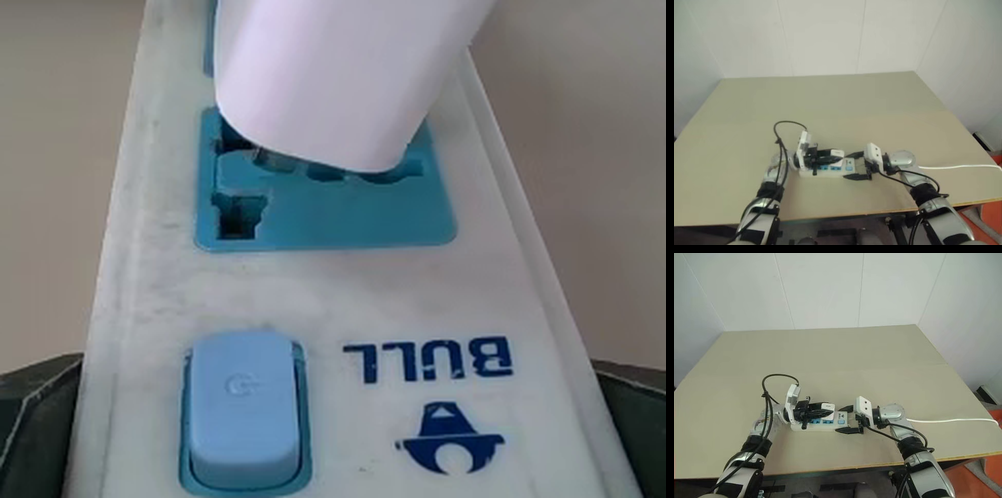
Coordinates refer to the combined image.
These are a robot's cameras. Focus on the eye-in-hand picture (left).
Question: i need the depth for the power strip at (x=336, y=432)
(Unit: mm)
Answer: The distance from the camera to the power strip at (x=336, y=432) is 79 millimetres.

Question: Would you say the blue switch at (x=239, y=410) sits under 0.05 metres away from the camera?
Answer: no

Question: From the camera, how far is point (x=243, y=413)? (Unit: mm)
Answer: From where the picture was taken, point (x=243, y=413) is about 76 millimetres away.

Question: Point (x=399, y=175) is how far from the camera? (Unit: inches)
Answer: Measured from the camera, point (x=399, y=175) is 4.3 inches away.

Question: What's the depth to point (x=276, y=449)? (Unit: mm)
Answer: The distance from the camera to point (x=276, y=449) is 74 millimetres.

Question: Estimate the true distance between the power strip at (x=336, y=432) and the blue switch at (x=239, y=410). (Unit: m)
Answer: Measured point to point, the power strip at (x=336, y=432) and the blue switch at (x=239, y=410) are 0.010 metres apart.

